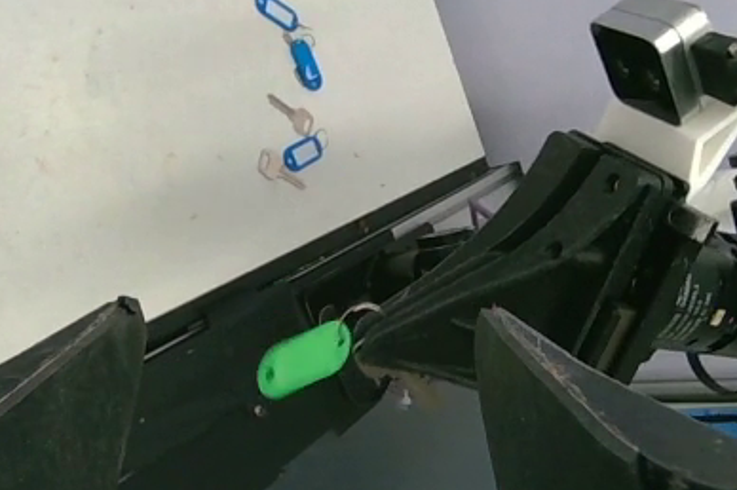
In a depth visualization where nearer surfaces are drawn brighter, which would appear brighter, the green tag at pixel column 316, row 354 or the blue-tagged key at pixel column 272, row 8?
the green tag
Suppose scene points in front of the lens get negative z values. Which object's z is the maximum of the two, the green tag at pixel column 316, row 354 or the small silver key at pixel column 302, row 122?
the green tag
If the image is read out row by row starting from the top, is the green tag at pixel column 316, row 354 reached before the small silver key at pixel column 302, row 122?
no
